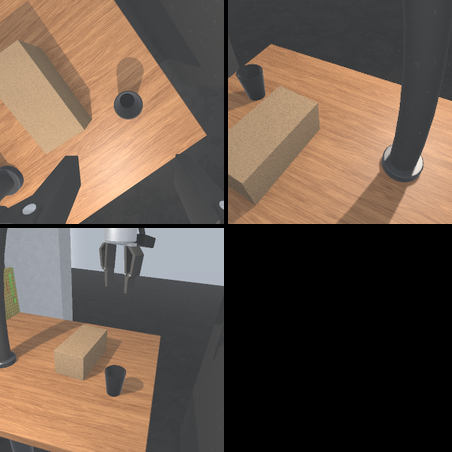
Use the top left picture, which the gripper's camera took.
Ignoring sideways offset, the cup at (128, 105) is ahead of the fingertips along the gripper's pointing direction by 0.33 meters.
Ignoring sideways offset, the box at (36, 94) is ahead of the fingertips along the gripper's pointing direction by 0.24 meters.
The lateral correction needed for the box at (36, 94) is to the left.
